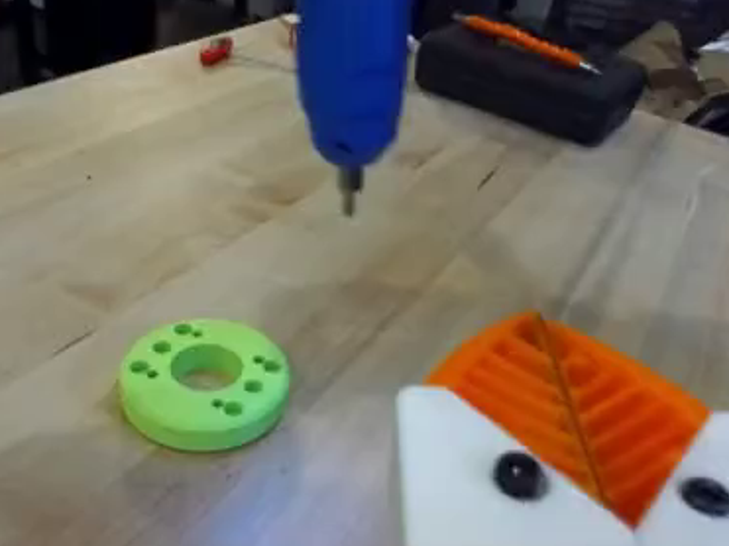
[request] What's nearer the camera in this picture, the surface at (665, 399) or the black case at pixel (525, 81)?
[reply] The surface at (665, 399)
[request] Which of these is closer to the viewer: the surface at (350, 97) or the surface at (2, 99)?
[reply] The surface at (350, 97)
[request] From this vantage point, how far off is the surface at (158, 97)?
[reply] 28.5 inches
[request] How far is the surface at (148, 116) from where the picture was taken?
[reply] 26.7 inches
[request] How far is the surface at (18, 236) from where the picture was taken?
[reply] 19.2 inches
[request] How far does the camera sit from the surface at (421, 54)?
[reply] 32.5 inches
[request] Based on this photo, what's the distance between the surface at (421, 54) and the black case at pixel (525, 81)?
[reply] 5.0 inches
